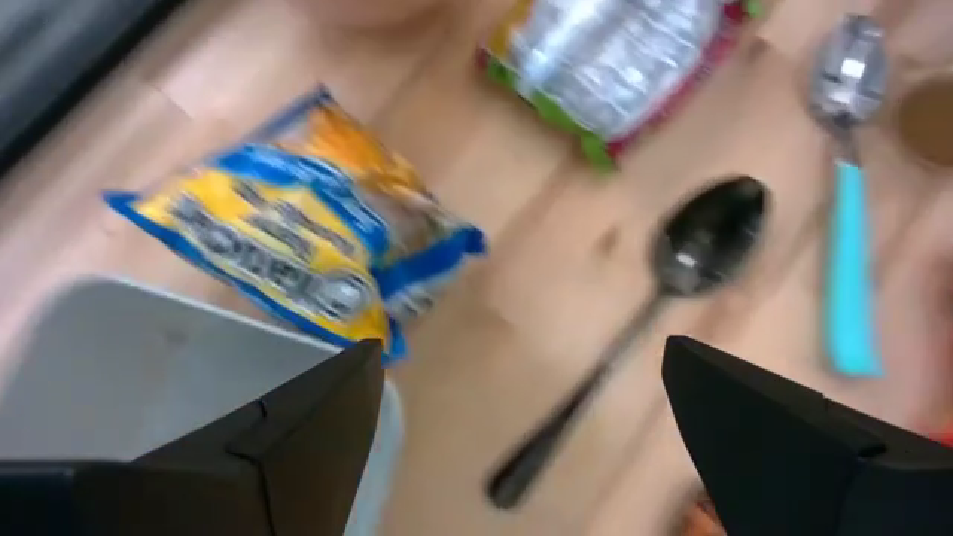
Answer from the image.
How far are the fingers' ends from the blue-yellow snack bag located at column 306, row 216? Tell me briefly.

5.1 inches away.

